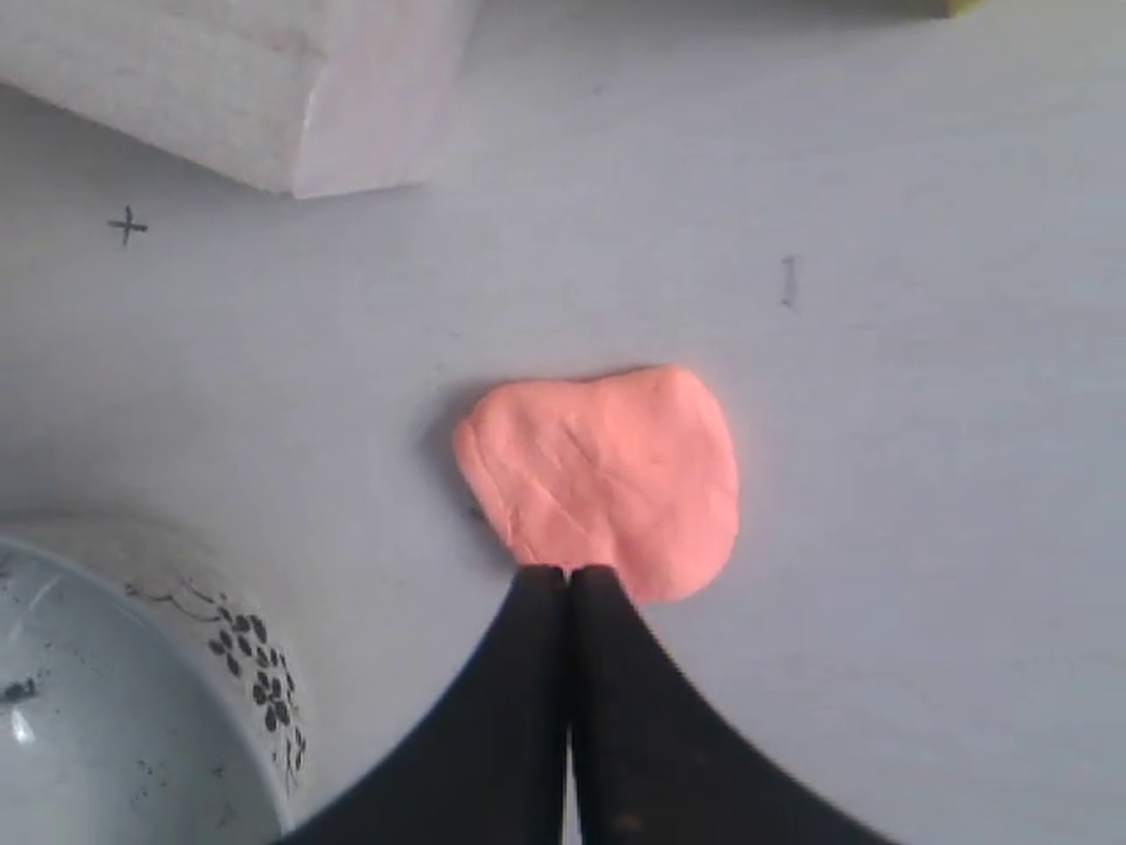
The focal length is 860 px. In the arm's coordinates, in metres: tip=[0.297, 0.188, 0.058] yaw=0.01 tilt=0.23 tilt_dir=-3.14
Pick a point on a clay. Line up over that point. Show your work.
Clay: at (602, 472)
Where the gripper would land: (639, 432)
Error right in the picture ≈ -0.007 m
Error up in the picture ≈ -0.009 m
Picture right, in the arm's axes = (cos(yaw), sin(yaw)) = (cos(0.01), sin(0.01)) = (1.000, 0.010)
Picture up, in the arm's axes = (-sin(yaw), cos(yaw)) = (-0.010, 1.000)
Move = error right × picture right + error up × picture up = -0.007 × (1.000, 0.010) + (-0.009) × (-0.010, 1.000) = (-0.007, -0.009) m
Goal = tip + move = (0.297, 0.188) + (-0.007, -0.009) = (0.290, 0.179) m
Distance to move = √((-0.007)² + (-0.009)²) = 0.011 m
Lined up already (within 0.02 m)? 0.011 < 0.02, so yes
